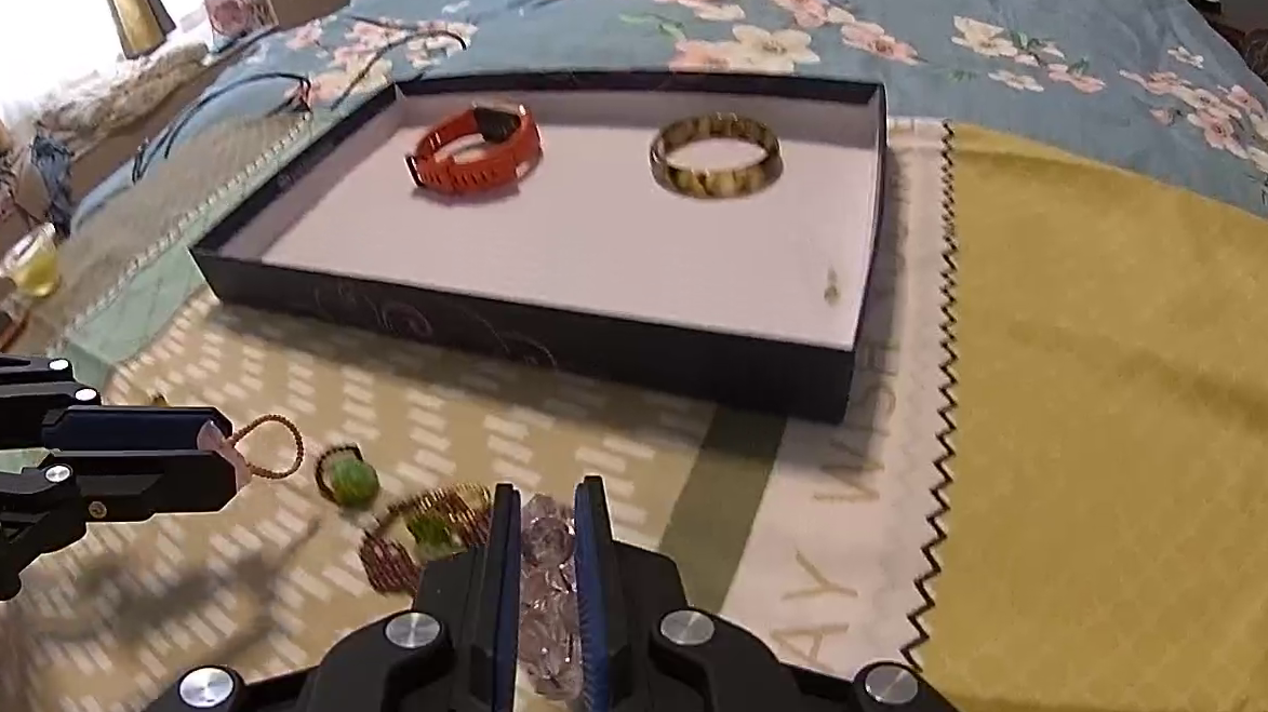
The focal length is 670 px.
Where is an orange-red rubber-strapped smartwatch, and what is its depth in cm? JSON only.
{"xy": [511, 150], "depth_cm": 31.9}
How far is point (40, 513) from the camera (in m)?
0.124
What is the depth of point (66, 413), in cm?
16.2
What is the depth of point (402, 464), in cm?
21.2
